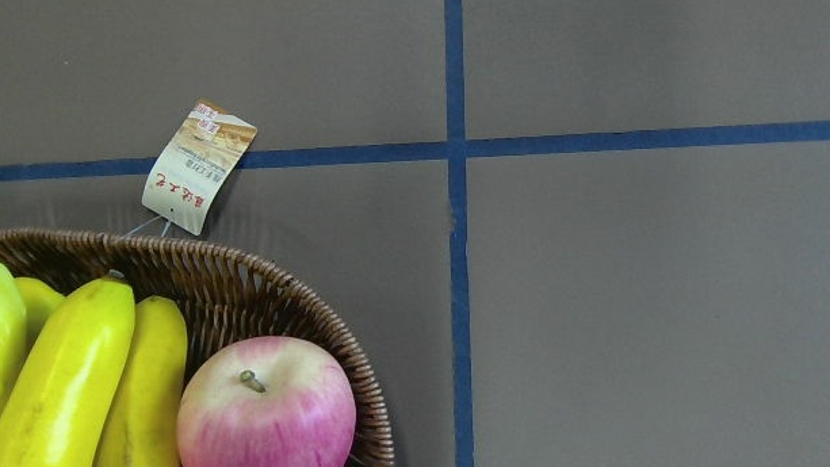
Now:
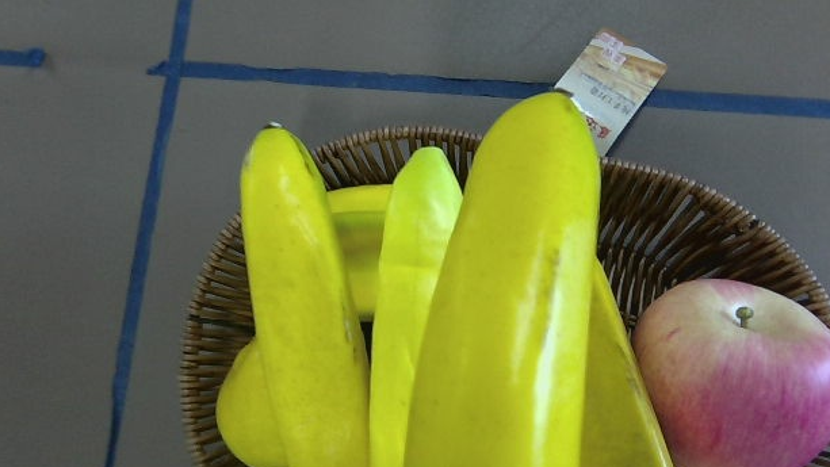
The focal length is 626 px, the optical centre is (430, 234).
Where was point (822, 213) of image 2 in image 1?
[394, 250]
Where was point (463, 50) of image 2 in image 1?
[86, 133]
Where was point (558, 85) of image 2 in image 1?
[162, 160]
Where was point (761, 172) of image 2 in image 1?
[342, 219]
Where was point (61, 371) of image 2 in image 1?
out of view
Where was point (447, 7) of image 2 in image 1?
[68, 93]
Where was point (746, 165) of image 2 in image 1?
[329, 214]
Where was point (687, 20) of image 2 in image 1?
[270, 83]
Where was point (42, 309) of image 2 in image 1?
out of view
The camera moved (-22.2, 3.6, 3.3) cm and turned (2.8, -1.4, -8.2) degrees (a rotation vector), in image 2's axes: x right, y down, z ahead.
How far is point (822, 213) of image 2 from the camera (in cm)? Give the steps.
In image 1: (394, 250)
Lens distortion: small
Without the rotation = (394, 250) rotated by (-2.8, 1.4, 8.2) degrees = (405, 276)
Parallax in x = 405 - 822 = -417 px
Pixels from centre = 405 - 430 = -25 px
Depth = (focal length · move right - pixels from centre · move ahead) / parallax = (626 · (-22.2) - (-25) · 3.3) / (-417) = (-13897.2 - (-82.5)) / (-417) = -13814.7 / (-417) = 33.1 cm
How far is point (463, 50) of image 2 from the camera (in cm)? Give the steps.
In image 1: (86, 133)
Lens distortion: small
Without the rotation = (86, 133) rotated by (-2.8, 1.4, 8.2) degrees = (124, 119)
Parallax in x = 124 - 463 = -339 px
Pixels from centre = 124 - 430 = -306 px
Depth = (focal length · move right - pixels from centre · move ahead) / parallax = (626 · (-22.2) - (-306) · 3.3) / (-339) = (-13897.2 - (-1009.8)) / (-339) = -12887.4 / (-339) = 38.0 cm
